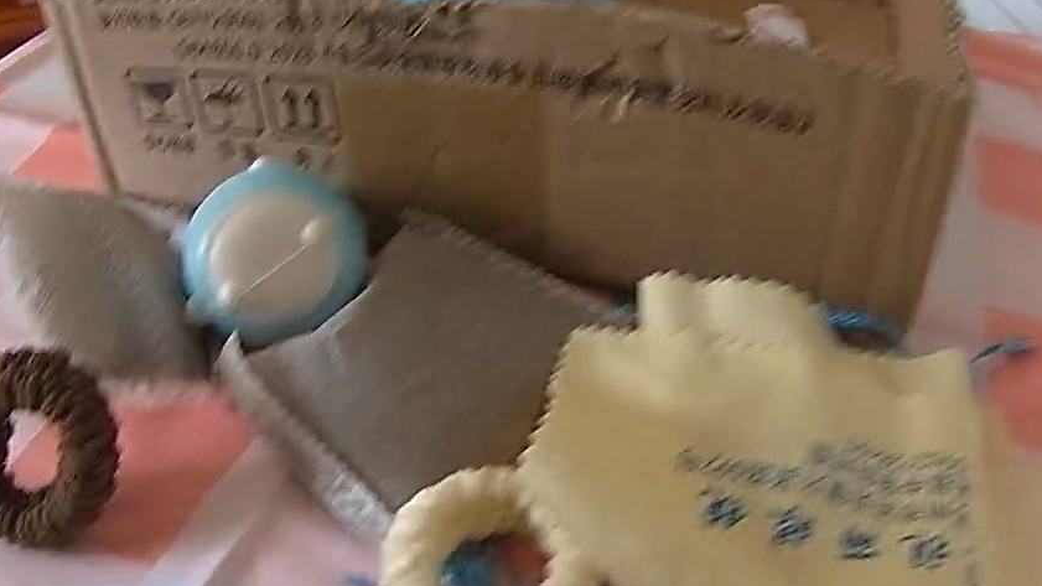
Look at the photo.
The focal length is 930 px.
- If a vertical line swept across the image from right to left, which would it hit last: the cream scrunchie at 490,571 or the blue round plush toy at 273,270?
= the blue round plush toy
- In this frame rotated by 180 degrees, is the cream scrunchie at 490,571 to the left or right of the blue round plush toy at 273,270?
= left
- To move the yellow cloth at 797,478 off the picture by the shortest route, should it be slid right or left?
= right
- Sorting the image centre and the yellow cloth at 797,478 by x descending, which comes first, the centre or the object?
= the object
